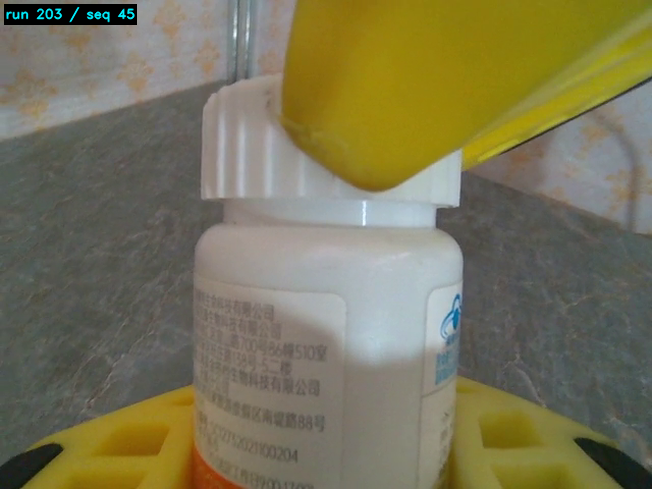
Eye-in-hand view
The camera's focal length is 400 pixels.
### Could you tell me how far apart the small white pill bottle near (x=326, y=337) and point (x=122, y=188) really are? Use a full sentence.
Measured in 3D, the distance from the small white pill bottle near (x=326, y=337) to point (x=122, y=188) is 39.7 centimetres.

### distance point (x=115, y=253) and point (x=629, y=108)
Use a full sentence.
Measured in 3D, the distance from point (x=115, y=253) to point (x=629, y=108) is 59.4 centimetres.

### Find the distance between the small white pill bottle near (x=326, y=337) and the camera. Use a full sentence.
The small white pill bottle near (x=326, y=337) has a depth from the camera of 5.1 centimetres.

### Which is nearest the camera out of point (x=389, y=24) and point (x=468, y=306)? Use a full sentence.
Point (x=389, y=24) and point (x=468, y=306) differ in depth, and the closer of them is point (x=389, y=24).

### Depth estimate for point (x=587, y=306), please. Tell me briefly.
The photo places point (x=587, y=306) at a depth of 36.7 centimetres.

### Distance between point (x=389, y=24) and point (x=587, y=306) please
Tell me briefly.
Going straight from point (x=389, y=24) to point (x=587, y=306) covers 41.3 centimetres.

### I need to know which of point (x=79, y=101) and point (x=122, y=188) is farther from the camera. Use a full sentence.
When point (x=79, y=101) and point (x=122, y=188) are compared by camera distance, the farther is point (x=79, y=101).

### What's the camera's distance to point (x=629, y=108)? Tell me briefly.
Measured from the camera, point (x=629, y=108) is 48.6 centimetres away.

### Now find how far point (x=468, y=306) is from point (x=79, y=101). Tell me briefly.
The distance of point (x=79, y=101) from point (x=468, y=306) is about 50.0 centimetres.

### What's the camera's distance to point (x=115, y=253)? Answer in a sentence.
The distance from the camera to point (x=115, y=253) comes out to 32.1 centimetres.

